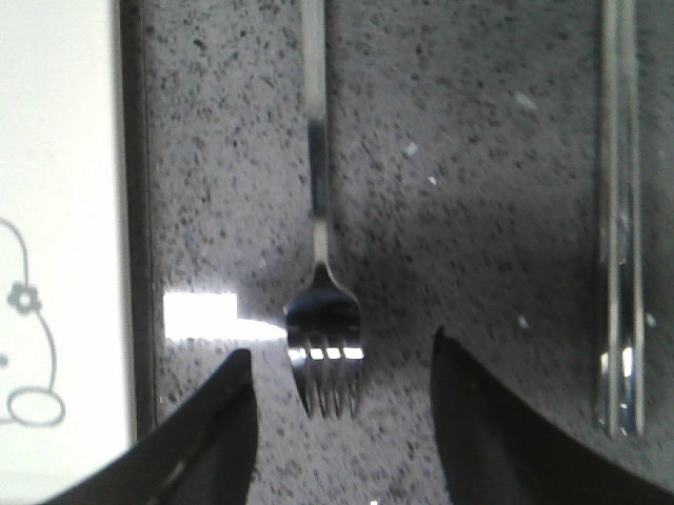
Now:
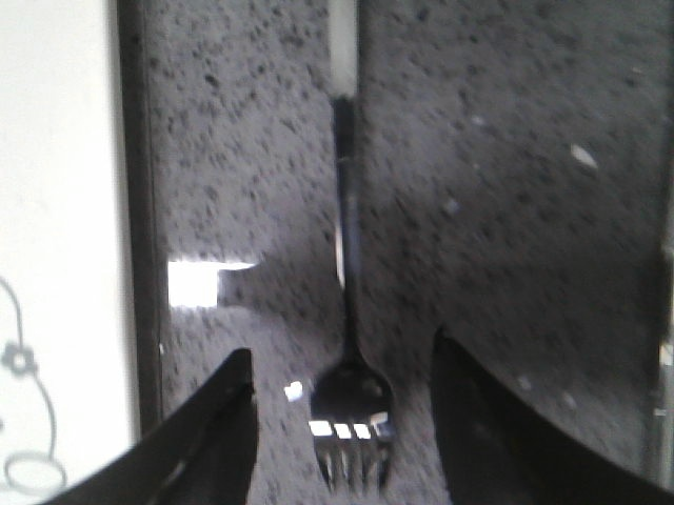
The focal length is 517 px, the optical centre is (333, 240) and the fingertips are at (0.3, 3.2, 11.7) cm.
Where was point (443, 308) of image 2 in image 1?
[406, 241]
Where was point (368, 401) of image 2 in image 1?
[338, 318]
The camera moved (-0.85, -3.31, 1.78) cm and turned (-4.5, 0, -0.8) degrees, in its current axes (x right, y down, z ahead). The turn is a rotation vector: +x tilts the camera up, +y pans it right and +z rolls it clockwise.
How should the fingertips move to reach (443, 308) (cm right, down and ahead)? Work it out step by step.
Same point in image 1: (406, 241)
Lens distortion: small
With the camera's turn undone = (406, 241) rotated by (4.5, 0, 0.8) degrees = (406, 201)
Shift in y = 201 - 308 = -107 px
Pixels from centre = 201 - 240 = -39 px
Depth = (focal length * move down - pixels from centre * move ahead) / shift = (517 * (-3.31) - (-39) * 1.78) / (-107) = (-1711.27 - (-69.42)) / (-107) = -1641.85 / (-107) = 15.3 cm
Right of the camera = (x - centre x) * depth / focal length = (443 - 333) * 15.3 / 517 = 3.3 cm
Down from the camera = (y - centre y) * depth / focal length = (308 - 240) * 15.3 / 517 = 2.0 cm
Offset = (right, down, depth) - fingertips = (3.3, 2.0, 15.3) - (0.3, 3.2, 11.7) = (3.0, -1.2, 3.6) cm
Between the fingers? no
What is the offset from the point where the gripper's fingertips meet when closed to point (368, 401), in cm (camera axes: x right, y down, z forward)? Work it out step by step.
Same point in image 1: (338, 318)
Lens distortion: small
With the camera's turn undone = (338, 318) rotated by (4.5, 0, 0.8) degrees = (337, 277)
Shift in y = 277 - 401 = -124 px
Pixels from centre = 277 - 240 = 37 px
Depth = (focal length * move down - pixels from centre * move ahead) / shift = (517 * (-3.31) - 37 * 1.78) / (-124) = (-1711.27 - 65.86) / (-124) = -1777.13 / (-124) = 14.3 cm
Right of the camera = (x - centre x) * depth / focal length = (368 - 333) * 14.3 / 517 = 1.0 cm
Down from the camera = (y - centre y) * depth / focal length = (401 - 240) * 14.3 / 517 = 4.5 cm
Offset = (right, down, depth) - fingertips = (1.0, 4.5, 14.3) - (0.3, 3.2, 11.7) = (0.7, 1.3, 2.6) cm
Between the fingers? no
